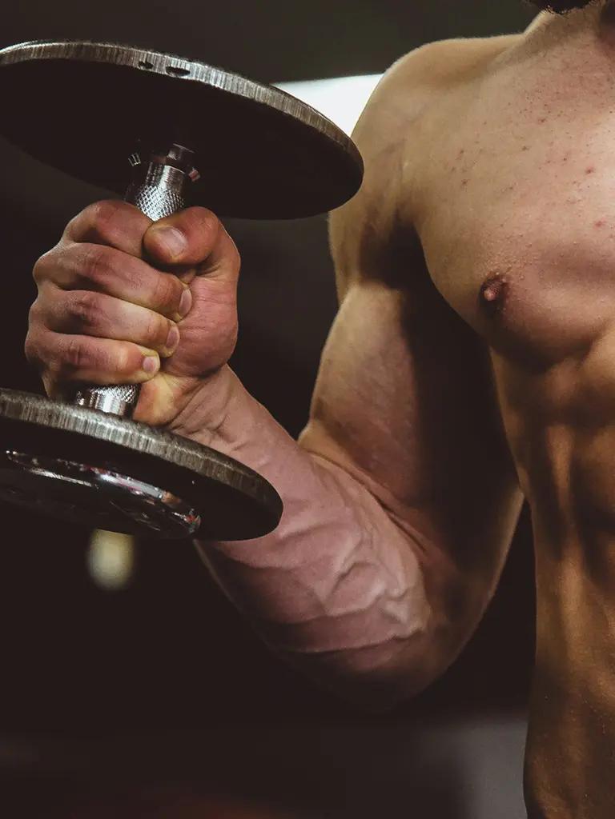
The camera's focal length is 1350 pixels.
[request] i need the depth for the spot at (x=454, y=340)
[reply] In this image, the depth of the spot at (x=454, y=340) is roughly 31.7 inches.
[request] Camera-wise, the spot at (x=564, y=461) or the spot at (x=402, y=285), which is closer?
[reply] Of the spot at (x=564, y=461) and the spot at (x=402, y=285), nearest the camera position is the spot at (x=564, y=461).
[request] depth from camera for the knurled metal grip at (x=156, y=204)
[reply] The distance from the camera to the knurled metal grip at (x=156, y=204) is 24.2 inches.
[request] What depth does the camera see the spot at (x=14, y=57) at?
[reply] The distance between the lens and the spot at (x=14, y=57) is 22.8 inches.
